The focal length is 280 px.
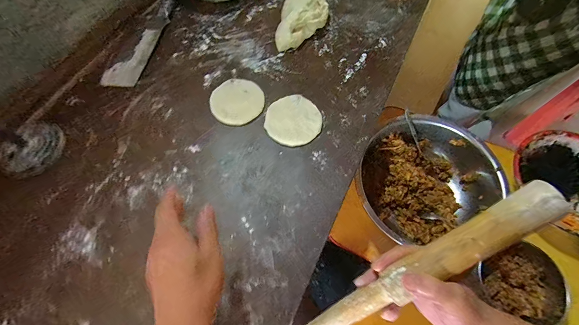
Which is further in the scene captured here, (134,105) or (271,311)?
(134,105)

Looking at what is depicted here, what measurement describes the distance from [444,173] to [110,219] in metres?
0.673

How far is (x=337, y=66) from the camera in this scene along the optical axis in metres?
0.577

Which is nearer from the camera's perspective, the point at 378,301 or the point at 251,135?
the point at 378,301

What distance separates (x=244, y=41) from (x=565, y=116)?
169.6 centimetres

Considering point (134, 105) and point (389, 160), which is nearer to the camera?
point (134, 105)

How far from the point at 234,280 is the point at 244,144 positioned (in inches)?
8.72

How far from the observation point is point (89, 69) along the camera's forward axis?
59.1 centimetres

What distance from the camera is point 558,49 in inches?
20.80

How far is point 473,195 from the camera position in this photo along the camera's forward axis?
594 millimetres

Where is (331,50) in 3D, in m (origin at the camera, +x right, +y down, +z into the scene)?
(0.090, -0.239, 0.600)

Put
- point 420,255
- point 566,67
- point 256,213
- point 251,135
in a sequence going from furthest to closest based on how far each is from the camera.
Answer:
point 566,67 > point 251,135 > point 256,213 > point 420,255

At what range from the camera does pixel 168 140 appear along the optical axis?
0.501 m

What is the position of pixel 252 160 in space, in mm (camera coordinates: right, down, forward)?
(-63, -4, 483)

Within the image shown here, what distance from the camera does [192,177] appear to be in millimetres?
466

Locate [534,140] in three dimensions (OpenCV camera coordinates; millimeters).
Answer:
(551, -50, 632)

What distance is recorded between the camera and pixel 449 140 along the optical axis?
2.019 feet

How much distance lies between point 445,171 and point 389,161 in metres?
0.140

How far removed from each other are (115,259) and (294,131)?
34.0 cm

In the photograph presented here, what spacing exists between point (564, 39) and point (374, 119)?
37.5 cm

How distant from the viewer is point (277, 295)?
38.6 centimetres

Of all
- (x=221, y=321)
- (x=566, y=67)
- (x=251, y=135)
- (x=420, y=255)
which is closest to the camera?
(x=420, y=255)

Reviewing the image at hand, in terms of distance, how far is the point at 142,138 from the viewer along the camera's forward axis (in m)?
0.500
